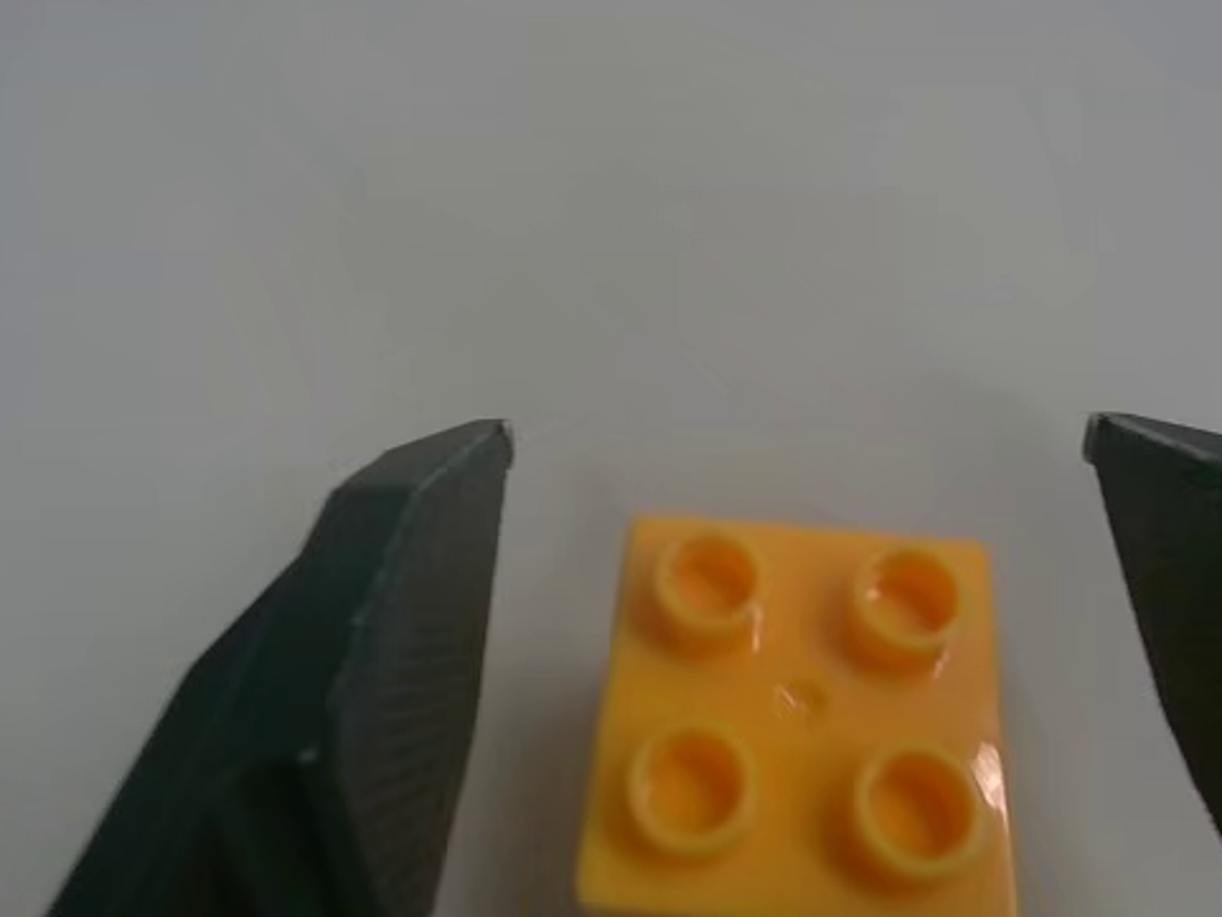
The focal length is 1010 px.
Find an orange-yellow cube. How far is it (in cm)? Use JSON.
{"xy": [799, 735], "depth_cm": 8.2}
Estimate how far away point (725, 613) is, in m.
0.091
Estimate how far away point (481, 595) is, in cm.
7.9
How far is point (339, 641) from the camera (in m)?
0.061
